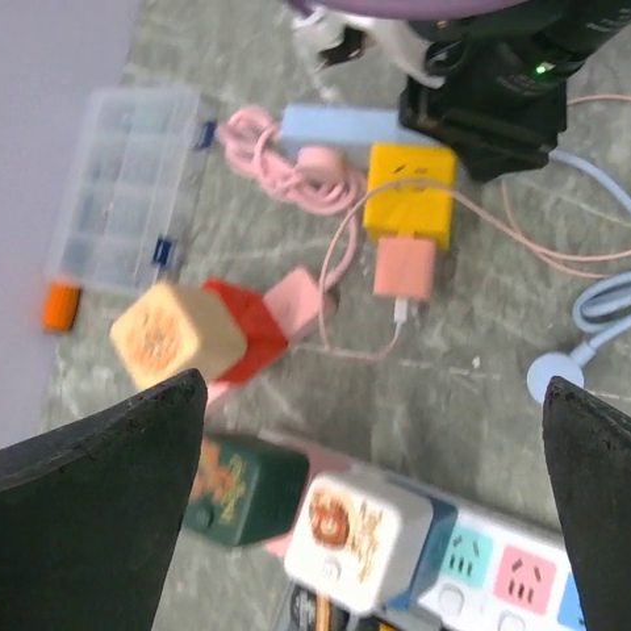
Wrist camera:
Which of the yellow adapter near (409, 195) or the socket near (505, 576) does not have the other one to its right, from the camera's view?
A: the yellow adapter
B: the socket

B

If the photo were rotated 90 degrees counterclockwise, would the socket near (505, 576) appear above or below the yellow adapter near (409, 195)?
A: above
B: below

A

